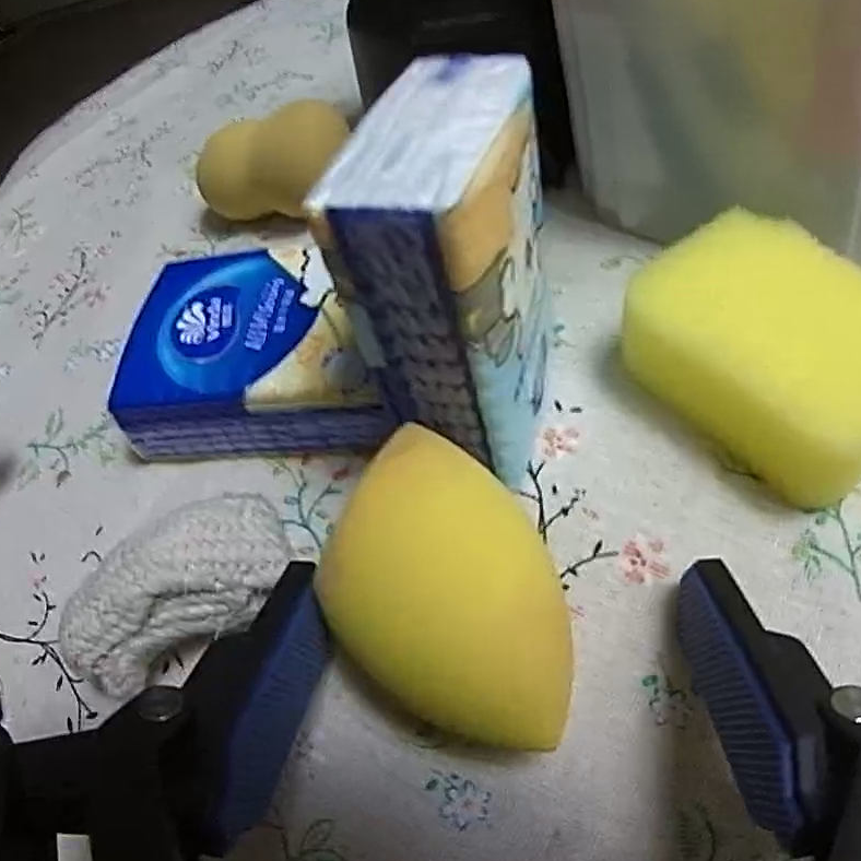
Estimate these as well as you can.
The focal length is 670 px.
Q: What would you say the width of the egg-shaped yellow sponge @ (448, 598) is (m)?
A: 0.048
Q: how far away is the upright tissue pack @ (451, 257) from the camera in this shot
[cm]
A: 9.2
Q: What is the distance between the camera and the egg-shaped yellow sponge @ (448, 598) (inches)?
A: 3.7
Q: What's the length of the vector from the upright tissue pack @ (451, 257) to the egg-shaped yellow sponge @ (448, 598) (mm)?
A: 49
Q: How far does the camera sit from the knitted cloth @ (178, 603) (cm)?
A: 11.3
